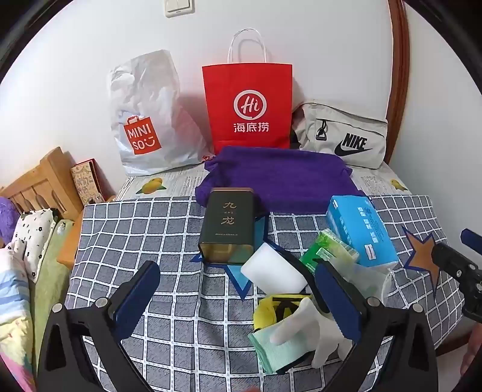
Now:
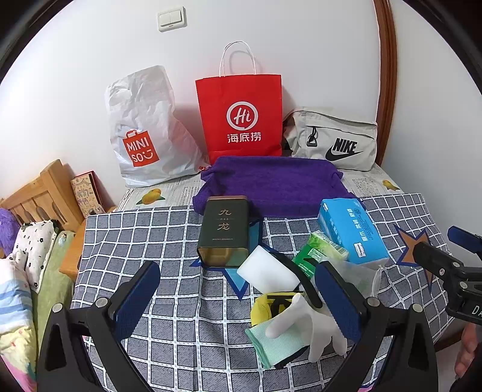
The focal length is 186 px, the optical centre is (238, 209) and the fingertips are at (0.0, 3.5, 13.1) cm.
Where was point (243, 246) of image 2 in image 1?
[248, 243]
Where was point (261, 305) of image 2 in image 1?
[266, 308]
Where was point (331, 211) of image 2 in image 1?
[341, 209]
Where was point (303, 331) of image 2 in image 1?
[309, 337]
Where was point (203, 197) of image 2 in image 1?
[206, 189]
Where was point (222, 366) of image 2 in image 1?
[221, 370]
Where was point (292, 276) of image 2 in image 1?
[299, 277]
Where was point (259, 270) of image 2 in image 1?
[264, 269]
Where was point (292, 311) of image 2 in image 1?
[299, 317]
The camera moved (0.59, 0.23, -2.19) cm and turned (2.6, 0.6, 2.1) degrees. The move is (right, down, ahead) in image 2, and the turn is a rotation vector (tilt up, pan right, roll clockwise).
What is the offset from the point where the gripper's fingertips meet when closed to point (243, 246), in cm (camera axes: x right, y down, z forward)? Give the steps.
In image 1: (248, 243)
Lens distortion: small
With the camera's turn undone = (248, 243) rotated by (-2.6, -0.6, -2.1) degrees = (248, 251)
Disparity in x = 248 − 243 = 5 px, too small to triangulate
Estimated depth ≈ 26.9 cm
Right of the camera = (x − centre x) × depth ÷ focal length = (243 − 238) × 26.9 ÷ 186 = 0.7 cm
Down from the camera = (y − centre y) × depth ÷ focal length = (246 − 209) × 26.9 ÷ 186 = 5.4 cm
Offset = (right, down, depth) − fingertips = (0.7, 5.4, 26.9) − (0.0, 3.5, 13.1) = (0.7, 1.9, 13.8) cm
If I closed now, would that point be between the fingertips? no
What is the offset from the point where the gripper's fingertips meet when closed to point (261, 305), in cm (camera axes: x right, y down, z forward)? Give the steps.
In image 1: (266, 308)
Lens distortion: large, but it has little effect on this depth
With the camera's turn undone = (266, 308) rotated by (-2.6, -0.6, -2.1) degrees = (269, 318)
Disparity in y = 318 − 305 = 13 px
Pixels from centre = 318 − 209 = 109 px
Depth = (focal length × move down − pixels from centre × move ahead) ÷ disparity = (186 × 0.23 − 109 × (-2.19)) ÷ 13 = (42.78 − (-238.71)) ÷ 13 = 281.49 ÷ 13 = 21.7 cm
Right of the camera ≈ 3.1 cm
Down from the camera ≈ 12.4 cm
Offset = (right, down, depth) − fingertips = (3.1, 12.4, 21.7) − (0.0, 3.5, 13.1) = (3.1, 8.9, 8.6) cm
If I closed now, would that point be between the fingertips? no
